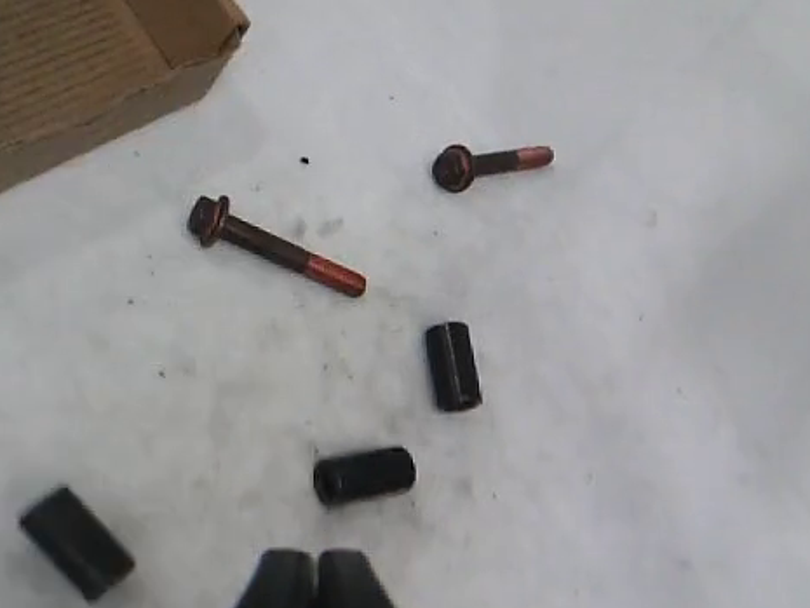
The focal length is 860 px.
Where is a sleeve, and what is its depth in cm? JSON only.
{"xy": [366, 476], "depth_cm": 30.2}
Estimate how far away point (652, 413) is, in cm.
39.7
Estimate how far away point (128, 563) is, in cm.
25.7
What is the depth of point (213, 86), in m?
0.347
